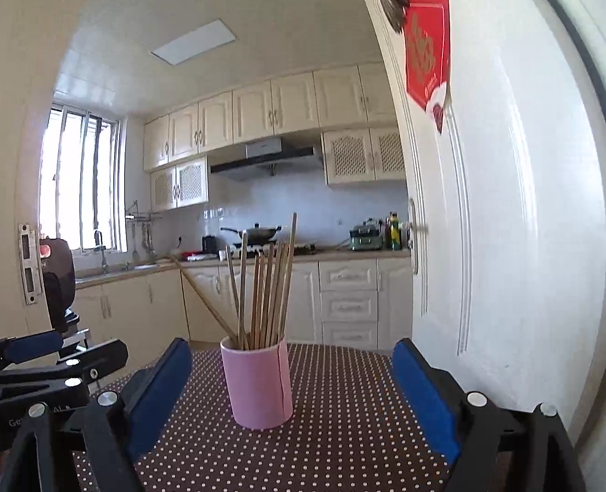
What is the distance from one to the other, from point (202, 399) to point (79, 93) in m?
2.556

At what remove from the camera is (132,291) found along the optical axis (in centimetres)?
166.3

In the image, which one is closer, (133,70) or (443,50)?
(443,50)

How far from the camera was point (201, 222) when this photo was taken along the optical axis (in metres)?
2.732

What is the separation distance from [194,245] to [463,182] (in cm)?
267.1

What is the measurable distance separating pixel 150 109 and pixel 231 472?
2922mm

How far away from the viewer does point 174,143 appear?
236.9cm

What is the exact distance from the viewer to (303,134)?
2.143 m

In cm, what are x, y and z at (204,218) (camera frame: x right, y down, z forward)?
(-98.4, -28.2, 272.0)

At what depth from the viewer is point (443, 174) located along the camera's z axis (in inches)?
23.79

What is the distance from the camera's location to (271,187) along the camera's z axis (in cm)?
253.0

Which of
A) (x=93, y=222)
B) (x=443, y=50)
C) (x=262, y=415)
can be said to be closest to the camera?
(x=262, y=415)

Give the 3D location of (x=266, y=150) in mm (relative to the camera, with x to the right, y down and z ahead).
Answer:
(-289, -770, 2180)

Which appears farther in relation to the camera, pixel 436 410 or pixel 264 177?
pixel 264 177

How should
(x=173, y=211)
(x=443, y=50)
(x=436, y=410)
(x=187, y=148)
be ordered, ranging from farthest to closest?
(x=173, y=211) → (x=187, y=148) → (x=443, y=50) → (x=436, y=410)

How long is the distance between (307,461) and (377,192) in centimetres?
225.7

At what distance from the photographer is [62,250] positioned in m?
0.700

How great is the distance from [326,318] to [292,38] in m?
1.994

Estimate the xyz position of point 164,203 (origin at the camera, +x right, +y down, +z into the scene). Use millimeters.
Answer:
(-1359, -443, 2558)

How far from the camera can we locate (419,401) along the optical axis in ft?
0.294

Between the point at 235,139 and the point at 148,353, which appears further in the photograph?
the point at 235,139

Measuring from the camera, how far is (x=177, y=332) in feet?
6.835

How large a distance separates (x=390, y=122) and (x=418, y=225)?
1.440 m
